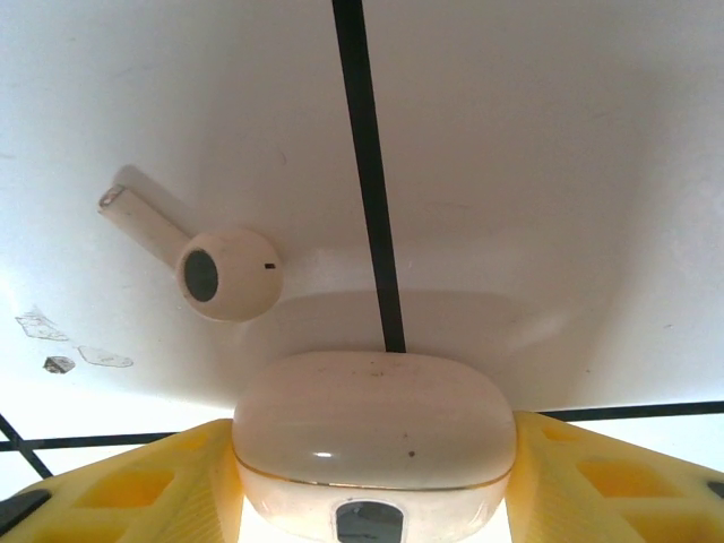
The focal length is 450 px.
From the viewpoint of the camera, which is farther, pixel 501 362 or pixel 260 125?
pixel 501 362

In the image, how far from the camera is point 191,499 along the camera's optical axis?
0.068 meters

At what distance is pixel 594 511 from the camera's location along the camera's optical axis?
0.188ft

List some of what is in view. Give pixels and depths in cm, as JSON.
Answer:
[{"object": "whitish earbud", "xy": [227, 273], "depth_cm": 6.7}, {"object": "beige case", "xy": [373, 434], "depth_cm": 7.6}]

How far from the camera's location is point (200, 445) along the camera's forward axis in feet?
0.260

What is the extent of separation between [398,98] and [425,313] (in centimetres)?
3.9

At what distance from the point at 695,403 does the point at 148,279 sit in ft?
0.378

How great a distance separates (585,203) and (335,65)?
0.145 feet

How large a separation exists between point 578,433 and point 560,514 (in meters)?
0.016

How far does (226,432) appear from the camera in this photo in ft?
0.281

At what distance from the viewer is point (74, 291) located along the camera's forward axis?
0.086 meters

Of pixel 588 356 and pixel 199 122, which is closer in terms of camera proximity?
pixel 199 122

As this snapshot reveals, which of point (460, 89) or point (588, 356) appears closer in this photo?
point (460, 89)

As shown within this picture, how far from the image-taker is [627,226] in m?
0.073

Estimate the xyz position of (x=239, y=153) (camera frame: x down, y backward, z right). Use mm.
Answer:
(-19, -70, -19)

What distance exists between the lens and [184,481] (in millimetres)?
67

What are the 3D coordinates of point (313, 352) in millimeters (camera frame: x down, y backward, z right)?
(15, -90, -10)

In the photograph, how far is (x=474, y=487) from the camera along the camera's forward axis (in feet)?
0.256
